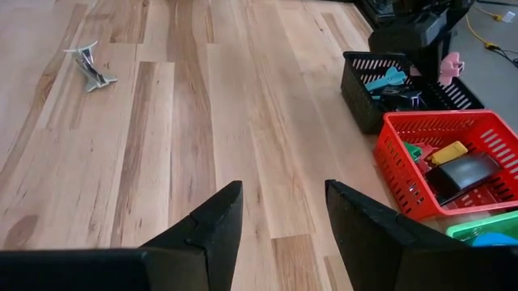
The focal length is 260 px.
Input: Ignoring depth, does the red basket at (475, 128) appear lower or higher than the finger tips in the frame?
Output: higher
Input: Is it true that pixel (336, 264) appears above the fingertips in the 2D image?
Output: no
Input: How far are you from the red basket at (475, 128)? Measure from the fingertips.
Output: about 12.7 in
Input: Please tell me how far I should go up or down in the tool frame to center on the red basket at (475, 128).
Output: down 1.4 in
